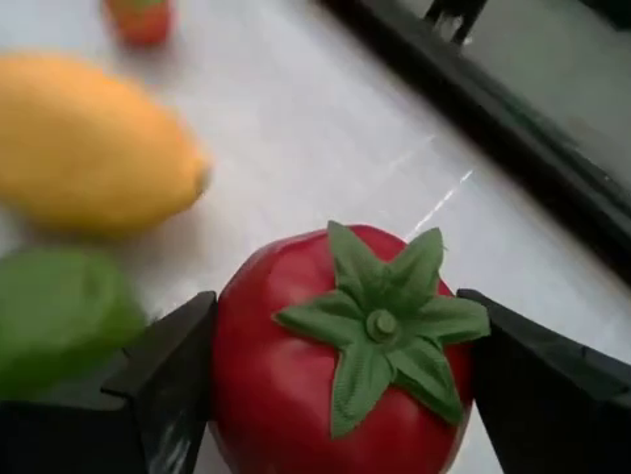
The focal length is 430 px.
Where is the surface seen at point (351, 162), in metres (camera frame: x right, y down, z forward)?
(0.015, -0.032, 0.185)

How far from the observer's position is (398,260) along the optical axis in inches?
3.45

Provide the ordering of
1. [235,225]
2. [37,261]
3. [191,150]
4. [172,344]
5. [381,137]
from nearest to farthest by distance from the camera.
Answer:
[172,344], [37,261], [191,150], [235,225], [381,137]

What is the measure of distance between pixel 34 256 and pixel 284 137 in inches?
4.27

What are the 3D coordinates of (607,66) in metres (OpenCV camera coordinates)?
(1.292, -0.753, 1.945)

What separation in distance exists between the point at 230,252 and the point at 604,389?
11.8 cm

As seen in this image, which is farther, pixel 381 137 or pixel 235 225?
pixel 381 137

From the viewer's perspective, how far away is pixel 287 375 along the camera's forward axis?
0.258ft

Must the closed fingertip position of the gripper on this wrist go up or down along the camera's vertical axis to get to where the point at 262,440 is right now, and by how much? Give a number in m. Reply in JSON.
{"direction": "down", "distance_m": 0.018}

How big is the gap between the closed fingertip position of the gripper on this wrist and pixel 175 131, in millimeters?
68

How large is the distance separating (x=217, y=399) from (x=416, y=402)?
0.129 ft

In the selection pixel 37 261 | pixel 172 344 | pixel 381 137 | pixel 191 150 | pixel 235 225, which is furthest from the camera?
pixel 381 137

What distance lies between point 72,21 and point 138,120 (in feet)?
0.378

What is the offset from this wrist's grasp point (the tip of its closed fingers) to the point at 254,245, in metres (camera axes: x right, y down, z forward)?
(-0.028, -0.016, 0.048)

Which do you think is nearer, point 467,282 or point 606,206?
point 467,282

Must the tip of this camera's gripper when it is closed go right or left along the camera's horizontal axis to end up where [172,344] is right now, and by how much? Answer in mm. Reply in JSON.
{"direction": "left", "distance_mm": 31}

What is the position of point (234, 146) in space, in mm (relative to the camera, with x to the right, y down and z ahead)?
(-33, -37, 175)

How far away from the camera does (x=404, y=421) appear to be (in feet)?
0.257

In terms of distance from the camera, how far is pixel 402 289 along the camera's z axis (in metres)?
0.086

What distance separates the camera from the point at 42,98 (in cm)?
11.2

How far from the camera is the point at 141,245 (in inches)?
5.82

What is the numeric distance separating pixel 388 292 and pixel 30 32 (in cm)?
19.5

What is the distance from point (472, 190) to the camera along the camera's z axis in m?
0.193

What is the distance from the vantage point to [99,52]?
182mm

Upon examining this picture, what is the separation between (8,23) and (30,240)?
10.8 cm

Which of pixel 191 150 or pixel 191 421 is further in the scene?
pixel 191 150

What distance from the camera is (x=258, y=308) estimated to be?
0.284 ft
